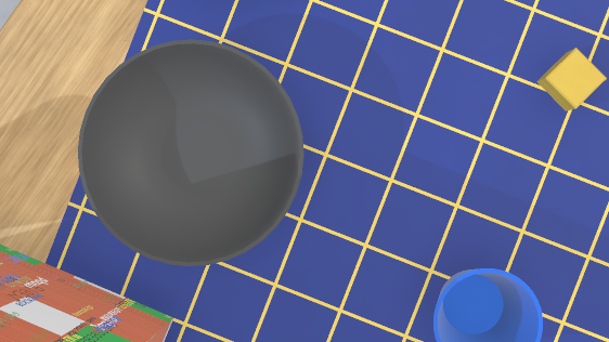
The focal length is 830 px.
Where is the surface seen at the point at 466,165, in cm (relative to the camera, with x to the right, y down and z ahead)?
(12.8, -0.5, 64.9)

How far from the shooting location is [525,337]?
589 millimetres

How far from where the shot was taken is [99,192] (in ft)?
2.06

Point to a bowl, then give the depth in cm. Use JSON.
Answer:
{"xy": [191, 153], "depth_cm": 65.9}

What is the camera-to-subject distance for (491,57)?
64.6cm

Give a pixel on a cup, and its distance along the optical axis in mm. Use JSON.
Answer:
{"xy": [488, 321], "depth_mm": 646}

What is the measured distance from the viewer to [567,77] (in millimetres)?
611

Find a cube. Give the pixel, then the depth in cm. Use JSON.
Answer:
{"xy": [571, 80], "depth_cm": 61.1}

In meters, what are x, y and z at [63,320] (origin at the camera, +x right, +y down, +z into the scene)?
(-0.158, 0.099, 0.553)

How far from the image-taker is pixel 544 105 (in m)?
0.64

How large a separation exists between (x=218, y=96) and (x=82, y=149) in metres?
0.11

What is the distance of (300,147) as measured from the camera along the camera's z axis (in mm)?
604

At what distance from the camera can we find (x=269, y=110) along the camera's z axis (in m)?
0.64

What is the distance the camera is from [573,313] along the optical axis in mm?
645
